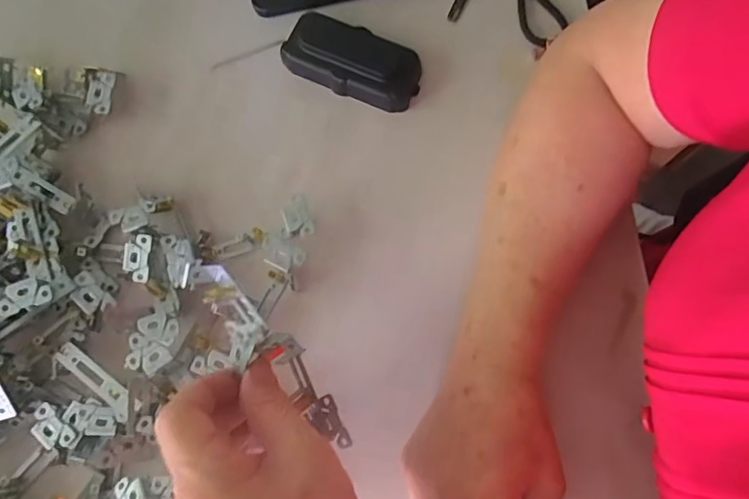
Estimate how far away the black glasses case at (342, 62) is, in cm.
40.7
